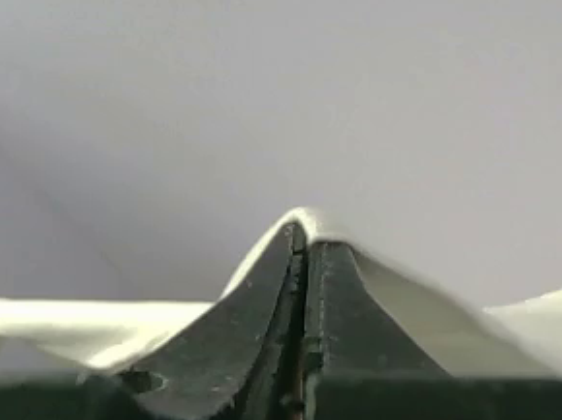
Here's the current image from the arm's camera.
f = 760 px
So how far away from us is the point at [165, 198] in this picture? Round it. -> It's 87 centimeters away.
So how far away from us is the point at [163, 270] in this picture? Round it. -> It's 99 centimeters away.
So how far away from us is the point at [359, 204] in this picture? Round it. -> It's 71 centimeters away.
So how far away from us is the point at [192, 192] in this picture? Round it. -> It's 84 centimeters away.
